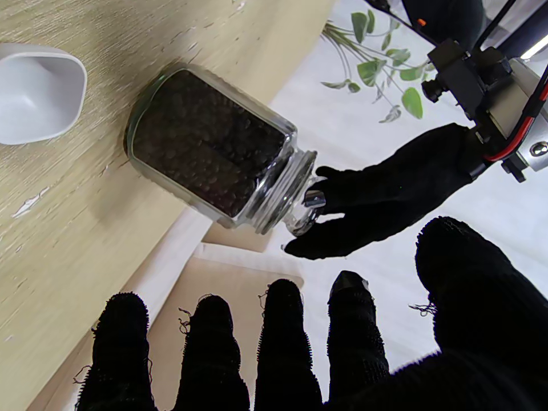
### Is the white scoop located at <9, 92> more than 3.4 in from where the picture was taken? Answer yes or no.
Yes.

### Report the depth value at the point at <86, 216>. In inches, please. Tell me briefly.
From where the picture was taken, the point at <86, 216> is about 11.2 in away.

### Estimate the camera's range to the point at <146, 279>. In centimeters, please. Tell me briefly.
Measured from the camera, the point at <146, 279> is 55.5 cm away.

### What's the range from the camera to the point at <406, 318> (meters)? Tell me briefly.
The point at <406, 318> appears at a camera distance of 0.612 m.

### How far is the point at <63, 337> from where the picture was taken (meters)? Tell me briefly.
The estimated depth of the point at <63, 337> from the camera is 0.407 m.

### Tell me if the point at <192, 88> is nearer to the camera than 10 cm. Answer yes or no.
No.

